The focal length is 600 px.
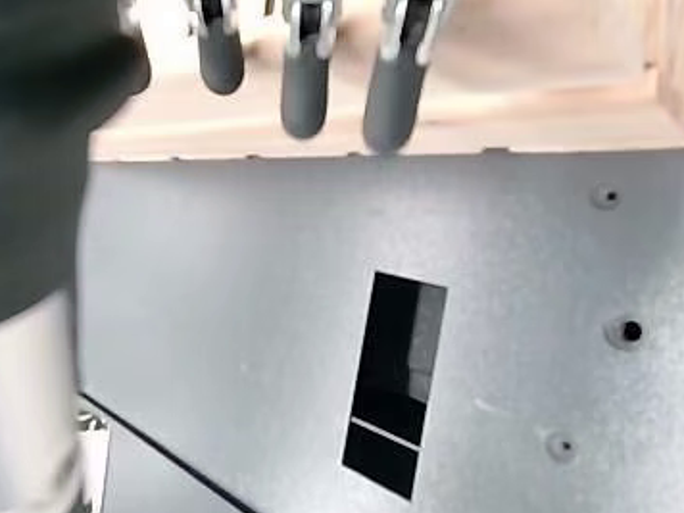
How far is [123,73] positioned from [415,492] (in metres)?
0.23

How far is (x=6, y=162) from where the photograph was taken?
49 mm

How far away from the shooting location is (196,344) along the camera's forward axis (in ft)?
1.11

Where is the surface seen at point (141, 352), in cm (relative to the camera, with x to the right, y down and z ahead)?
(-12.6, 6.1, 37.0)

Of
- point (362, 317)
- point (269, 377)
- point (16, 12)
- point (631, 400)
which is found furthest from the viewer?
point (269, 377)

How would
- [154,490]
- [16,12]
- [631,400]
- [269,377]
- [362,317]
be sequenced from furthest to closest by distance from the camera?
[154,490] → [269,377] → [362,317] → [631,400] → [16,12]

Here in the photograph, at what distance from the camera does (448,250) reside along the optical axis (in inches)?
9.79

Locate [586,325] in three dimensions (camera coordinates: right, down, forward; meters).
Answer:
(0.078, 0.022, 0.218)

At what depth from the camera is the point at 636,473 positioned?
0.684 feet

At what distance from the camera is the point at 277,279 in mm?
304

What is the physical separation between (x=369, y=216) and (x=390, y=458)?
10.1 centimetres

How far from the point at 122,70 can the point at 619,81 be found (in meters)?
0.15

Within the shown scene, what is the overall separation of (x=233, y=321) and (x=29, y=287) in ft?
0.88

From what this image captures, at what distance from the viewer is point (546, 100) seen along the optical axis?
0.18 meters

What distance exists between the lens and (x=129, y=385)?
0.37 m

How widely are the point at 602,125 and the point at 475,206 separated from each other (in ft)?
0.19

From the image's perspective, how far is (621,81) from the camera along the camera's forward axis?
16.9 cm

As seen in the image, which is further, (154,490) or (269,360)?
(154,490)

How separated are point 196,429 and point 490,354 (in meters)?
0.17

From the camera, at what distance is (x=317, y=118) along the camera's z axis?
157 millimetres

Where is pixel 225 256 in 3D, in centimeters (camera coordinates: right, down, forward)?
(-6.4, 0.0, 32.9)

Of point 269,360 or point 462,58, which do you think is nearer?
point 462,58

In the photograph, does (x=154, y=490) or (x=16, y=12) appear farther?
(x=154, y=490)
